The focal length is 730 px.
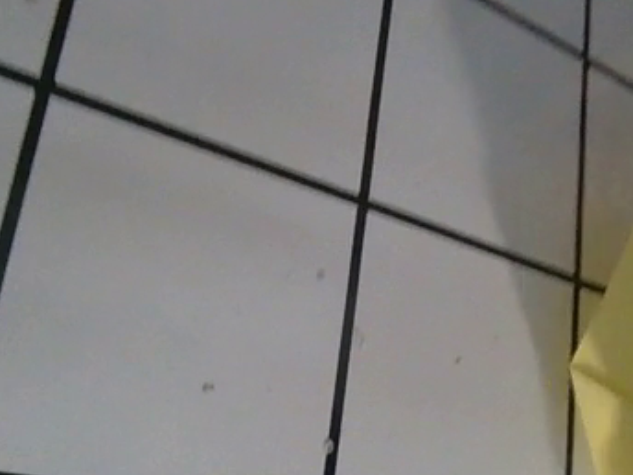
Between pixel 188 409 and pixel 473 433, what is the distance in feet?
0.327

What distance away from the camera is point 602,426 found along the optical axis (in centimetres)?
25.7

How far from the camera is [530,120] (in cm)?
28.9

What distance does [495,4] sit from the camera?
29.5 centimetres

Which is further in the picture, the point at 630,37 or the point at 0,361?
the point at 630,37

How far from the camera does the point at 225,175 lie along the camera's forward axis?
21.7 cm

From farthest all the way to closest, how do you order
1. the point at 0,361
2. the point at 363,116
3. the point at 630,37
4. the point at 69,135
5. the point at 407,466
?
the point at 630,37
the point at 363,116
the point at 407,466
the point at 69,135
the point at 0,361

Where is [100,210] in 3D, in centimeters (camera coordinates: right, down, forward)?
(-5.7, -0.7, 19.6)

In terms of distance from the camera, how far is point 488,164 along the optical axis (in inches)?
10.68

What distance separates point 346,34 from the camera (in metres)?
0.253

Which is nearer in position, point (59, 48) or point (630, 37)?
point (59, 48)

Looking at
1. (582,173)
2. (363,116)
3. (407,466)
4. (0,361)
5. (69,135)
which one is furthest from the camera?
(582,173)

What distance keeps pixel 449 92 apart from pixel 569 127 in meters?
0.062

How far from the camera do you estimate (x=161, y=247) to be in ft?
0.661

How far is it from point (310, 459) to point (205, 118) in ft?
0.340

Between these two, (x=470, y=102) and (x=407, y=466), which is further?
(x=470, y=102)

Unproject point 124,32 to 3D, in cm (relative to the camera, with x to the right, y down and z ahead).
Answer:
(-5.4, -5.7, 21.3)

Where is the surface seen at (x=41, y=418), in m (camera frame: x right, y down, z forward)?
(-0.067, 0.044, 0.175)

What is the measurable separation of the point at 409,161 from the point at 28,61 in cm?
12.2

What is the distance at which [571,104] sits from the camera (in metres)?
0.303

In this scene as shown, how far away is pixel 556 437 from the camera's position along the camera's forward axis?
25.5 centimetres

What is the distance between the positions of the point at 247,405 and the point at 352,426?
0.035 meters
